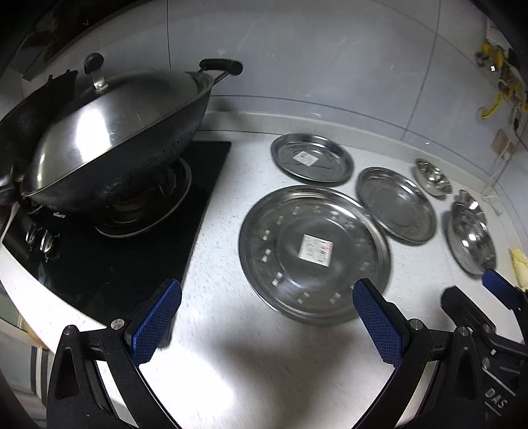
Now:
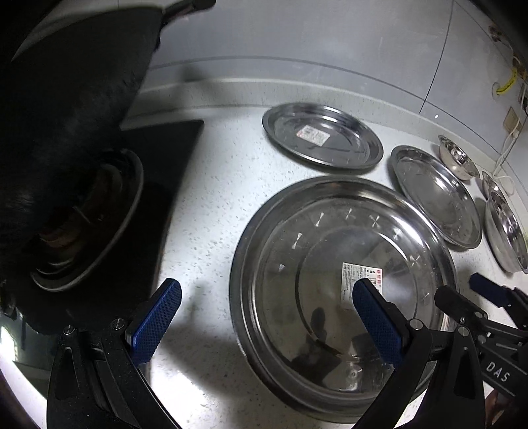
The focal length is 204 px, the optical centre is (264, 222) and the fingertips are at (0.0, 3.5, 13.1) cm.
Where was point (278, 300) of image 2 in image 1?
[264, 249]
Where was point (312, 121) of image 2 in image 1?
[307, 148]
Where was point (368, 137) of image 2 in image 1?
[345, 159]
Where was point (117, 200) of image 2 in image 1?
[175, 189]
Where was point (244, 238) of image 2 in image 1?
[248, 216]
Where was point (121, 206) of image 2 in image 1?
[177, 193]
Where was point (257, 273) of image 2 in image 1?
[254, 234]
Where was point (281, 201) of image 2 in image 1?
[272, 197]
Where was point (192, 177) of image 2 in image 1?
[222, 180]
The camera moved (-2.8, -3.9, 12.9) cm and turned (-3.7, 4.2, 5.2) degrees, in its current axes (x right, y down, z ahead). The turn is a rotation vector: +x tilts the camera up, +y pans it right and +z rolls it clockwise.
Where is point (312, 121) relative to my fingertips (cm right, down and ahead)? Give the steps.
Same point in image 1: (307, 148)
Lens distortion: too large to triangulate
Depth by eye: about 28.8 cm
Right of the camera: about 7.5 cm
Down from the camera: about -16.0 cm
From the fingertips = (right, down, depth) - fingertips = (7.5, -16.0, 28.8) - (0.0, 3.5, 13.1) = (7.5, -19.5, 15.7) cm
If I closed now, would that point be between the fingertips? no
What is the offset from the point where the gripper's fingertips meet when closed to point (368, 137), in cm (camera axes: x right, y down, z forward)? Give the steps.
Same point in image 1: (345, 159)
Lens distortion: too large to triangulate
Depth by eye: about 26.4 cm
Right of the camera: about 15.9 cm
Down from the camera: about -13.1 cm
From the fingertips = (right, down, depth) - fingertips = (15.9, -13.1, 26.4) - (0.0, 3.5, 13.1) = (15.9, -16.6, 13.3) cm
If I closed now, would that point be between the fingertips? no
